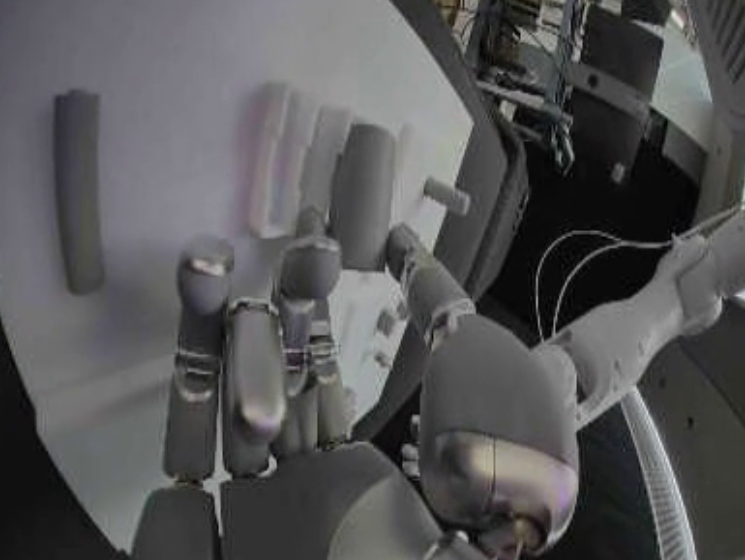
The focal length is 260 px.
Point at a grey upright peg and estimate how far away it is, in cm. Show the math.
Position in the image: (358, 192)
Edge pixels: (331, 193), (391, 199)
Size in pixels = sqrt((391 - 331)^2 + (199 - 193)^2) = 60 px
True size ≈ 3.1 cm
Distance = focal length * true size / size in pixels = 260 * 3.1 / 60 = 13.4 cm
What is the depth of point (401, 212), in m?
0.214
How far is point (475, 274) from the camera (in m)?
0.963
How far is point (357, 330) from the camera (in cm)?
24.7
